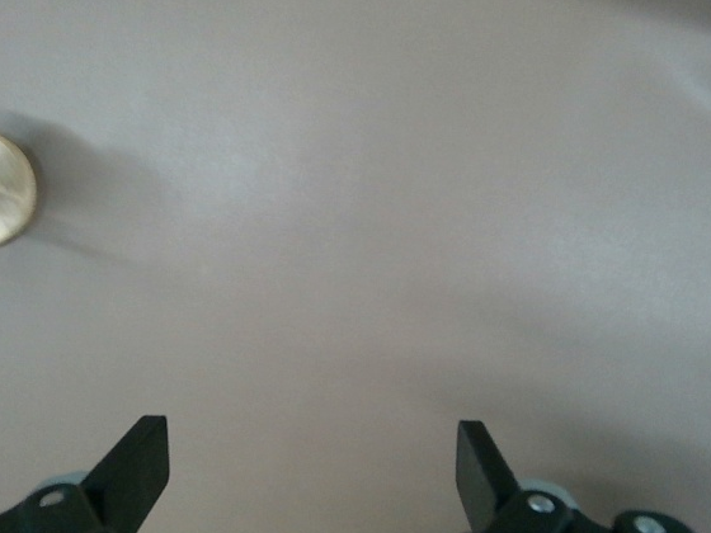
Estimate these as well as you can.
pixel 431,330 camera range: 543 mm
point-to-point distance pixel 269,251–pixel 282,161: 99 mm
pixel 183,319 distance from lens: 549 mm
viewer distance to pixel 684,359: 539 mm
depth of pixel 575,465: 552 mm
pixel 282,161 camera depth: 532 mm
